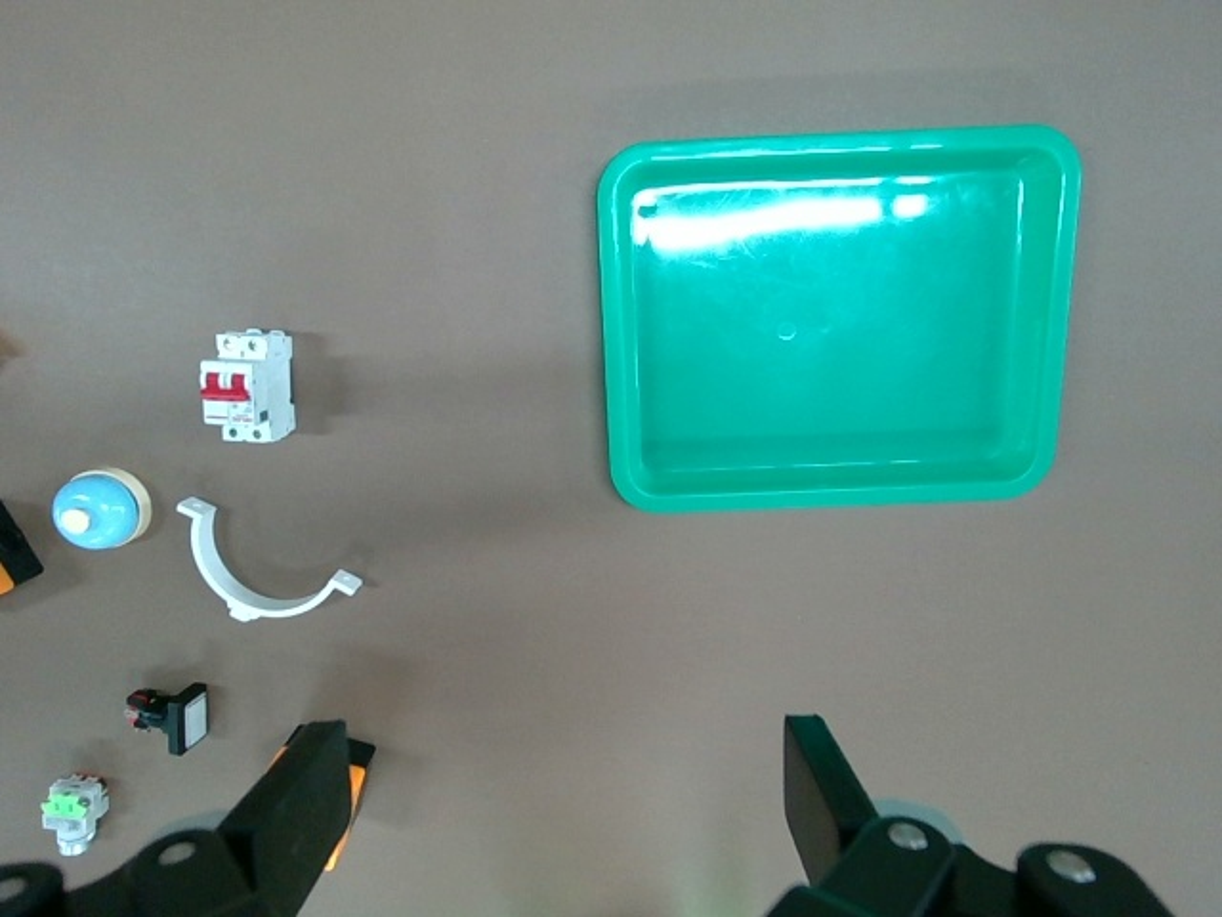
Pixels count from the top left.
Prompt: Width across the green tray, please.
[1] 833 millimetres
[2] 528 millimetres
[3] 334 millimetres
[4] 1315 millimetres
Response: 3

